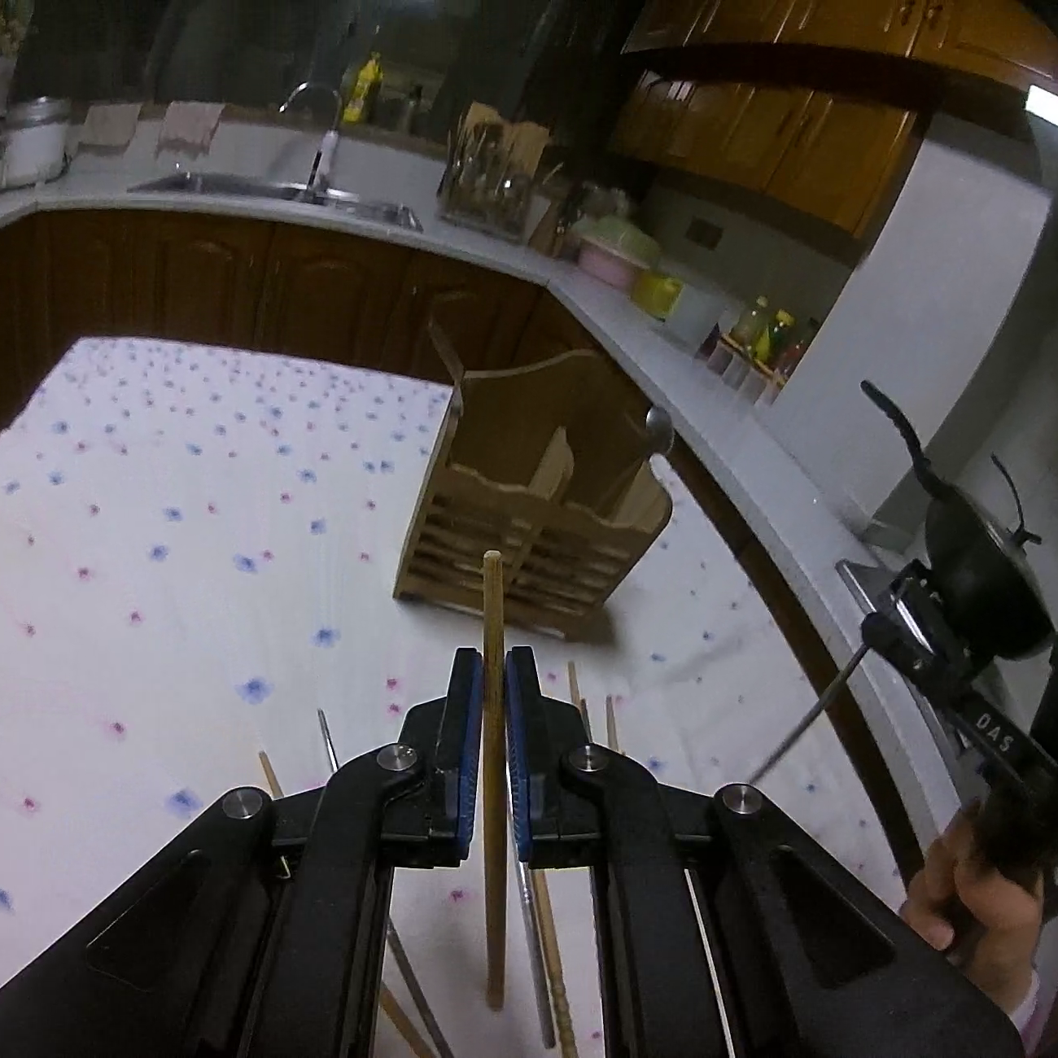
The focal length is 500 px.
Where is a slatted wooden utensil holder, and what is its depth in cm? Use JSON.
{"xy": [537, 530], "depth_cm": 30.1}
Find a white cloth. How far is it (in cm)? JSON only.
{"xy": [130, 570], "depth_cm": 26.7}
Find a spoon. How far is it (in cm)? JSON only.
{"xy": [661, 432], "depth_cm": 33.6}
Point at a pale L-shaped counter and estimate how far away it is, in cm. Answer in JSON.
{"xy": [716, 424], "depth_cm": 76.4}
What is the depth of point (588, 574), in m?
0.327
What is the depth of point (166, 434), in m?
0.366
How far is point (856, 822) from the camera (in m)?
0.315
